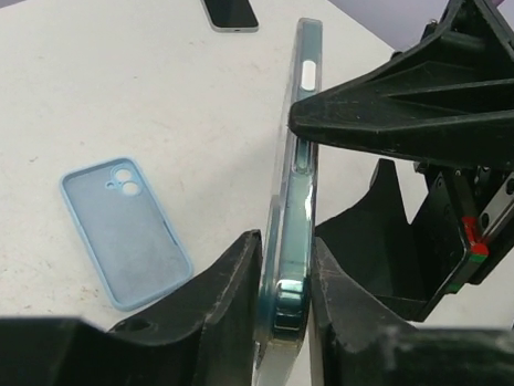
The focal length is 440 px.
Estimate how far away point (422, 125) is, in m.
0.14
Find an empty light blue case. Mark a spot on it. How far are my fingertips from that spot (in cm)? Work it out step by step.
Where the fingertips would meet: pixel (283, 245), depth ≈ 14.9 cm
Empty light blue case: pixel (125, 231), depth ≈ 41.4 cm
Ahead = object depth - fingertip depth = 41.4 - 14.9 = 26.5 cm
Right of the fingertips ≈ -16.0 cm
Down from the fingertips ≈ 1.8 cm
Straight-line distance = √(ahead² + right² + down²) = √(26.5² + (-16.0)² + 1.8²) = 31.0 cm
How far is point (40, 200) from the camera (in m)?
0.41
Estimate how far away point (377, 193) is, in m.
0.24
